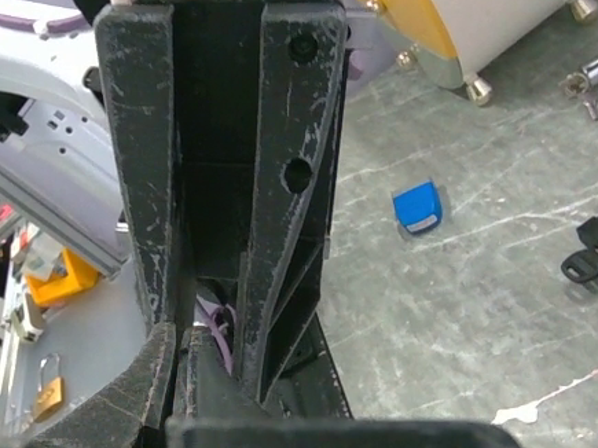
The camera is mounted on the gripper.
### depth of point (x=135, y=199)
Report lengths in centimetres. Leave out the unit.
16.7

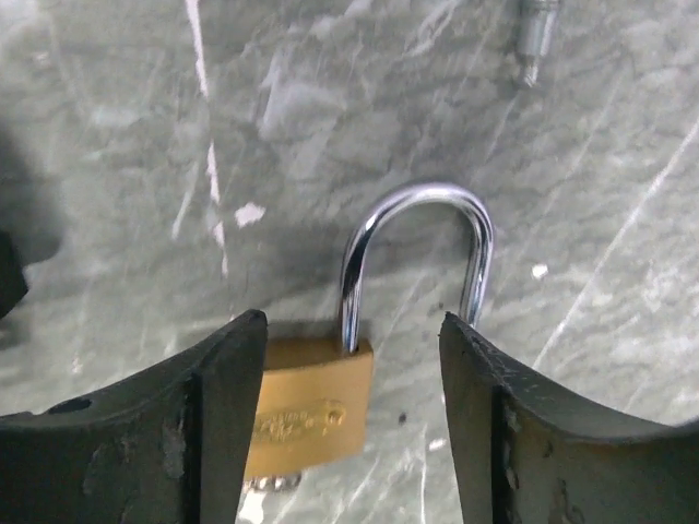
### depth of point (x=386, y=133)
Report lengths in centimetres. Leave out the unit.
14.2

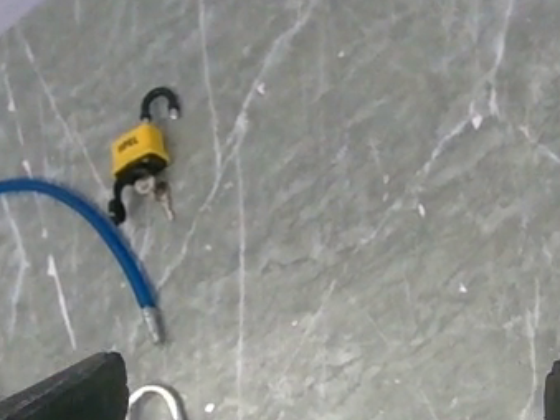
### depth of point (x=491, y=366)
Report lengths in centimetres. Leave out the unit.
46.2

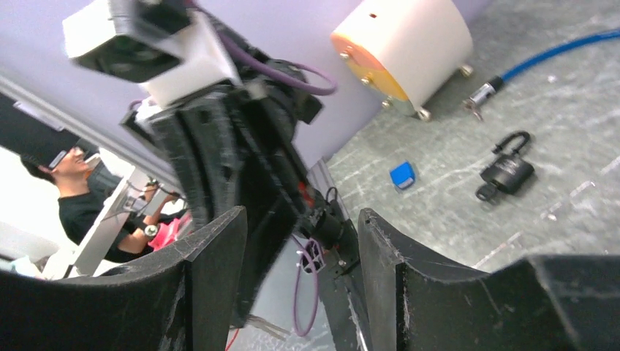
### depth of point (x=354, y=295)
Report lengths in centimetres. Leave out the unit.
55.6

